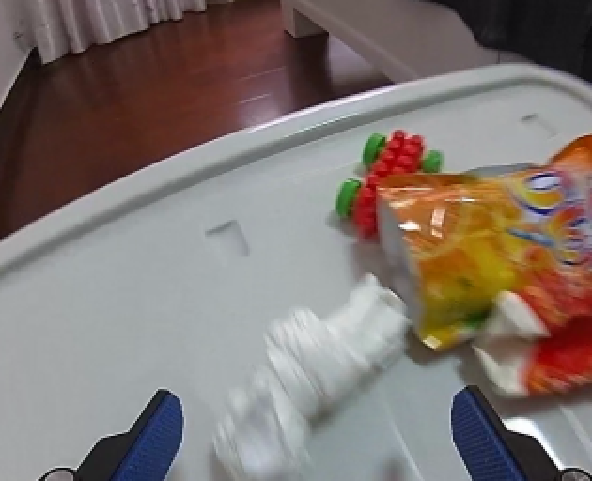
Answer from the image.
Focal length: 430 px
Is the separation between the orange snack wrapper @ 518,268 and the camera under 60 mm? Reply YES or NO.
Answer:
NO.
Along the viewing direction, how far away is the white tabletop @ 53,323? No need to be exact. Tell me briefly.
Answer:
The white tabletop @ 53,323 sits about 194 mm away.
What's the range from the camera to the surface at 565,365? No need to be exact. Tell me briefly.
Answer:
Estimated at 140 mm.
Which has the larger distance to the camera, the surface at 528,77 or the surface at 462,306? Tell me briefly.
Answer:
The surface at 528,77 is the farther one.
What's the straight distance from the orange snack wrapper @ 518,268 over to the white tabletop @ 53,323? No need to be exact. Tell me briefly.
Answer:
I'd say 220 mm.
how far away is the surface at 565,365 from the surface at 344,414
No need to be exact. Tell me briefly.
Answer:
Roughly 92 mm.
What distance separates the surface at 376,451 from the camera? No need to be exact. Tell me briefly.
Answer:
Depth: 143 mm.
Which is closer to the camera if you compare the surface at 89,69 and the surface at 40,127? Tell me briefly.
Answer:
That would be the surface at 40,127.
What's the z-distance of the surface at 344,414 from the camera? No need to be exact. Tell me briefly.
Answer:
I'd say 154 mm.
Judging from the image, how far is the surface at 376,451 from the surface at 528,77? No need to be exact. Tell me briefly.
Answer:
They're about 312 mm apart.
